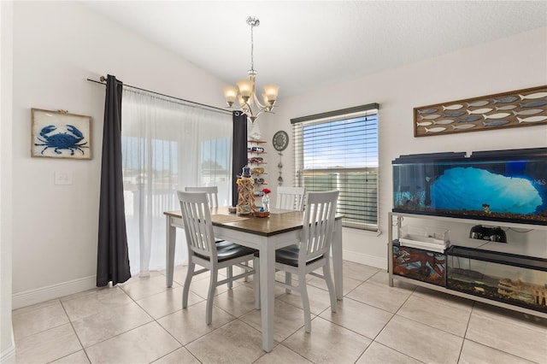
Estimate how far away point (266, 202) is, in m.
2.418
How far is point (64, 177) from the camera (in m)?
2.496
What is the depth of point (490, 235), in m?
2.348
